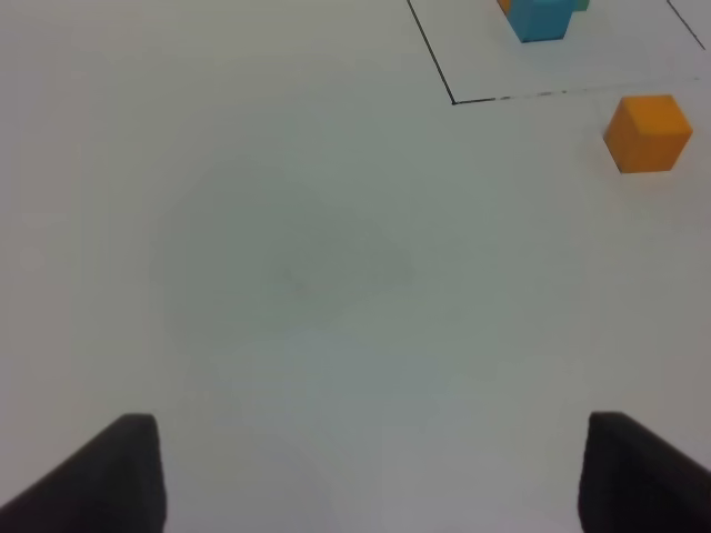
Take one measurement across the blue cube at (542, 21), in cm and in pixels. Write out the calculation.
Real size ~ 5.1 cm
Edges: (509, 21), (569, 21)
Size in the image = 569 - 509 = 60 px
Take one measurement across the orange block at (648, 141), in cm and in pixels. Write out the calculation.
Real size ~ 5.3 cm
Edges: (647, 97), (650, 171)
Size in the image = sqrt((650 - 647)**2 + (171 - 97)**2) = 74 px
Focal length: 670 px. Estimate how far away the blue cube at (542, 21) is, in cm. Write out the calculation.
Distance = focal length * real size / size in the image = 670 * 5.1 / 60 = 56.9 cm
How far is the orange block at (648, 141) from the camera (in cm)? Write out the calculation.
Distance = focal length * real size / size in the image = 670 * 5.3 / 74 = 48.0 cm
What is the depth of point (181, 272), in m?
0.421
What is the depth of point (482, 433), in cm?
36.8
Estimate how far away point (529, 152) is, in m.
0.506
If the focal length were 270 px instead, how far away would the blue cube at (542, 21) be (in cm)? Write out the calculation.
Distance = focal length * real size / size in the image = 270 * 5.1 / 60 = 22.9 cm
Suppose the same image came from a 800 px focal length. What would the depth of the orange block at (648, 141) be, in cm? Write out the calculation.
Distance = focal length * real size / size in the image = 800 * 5.3 / 74 = 57.3 cm
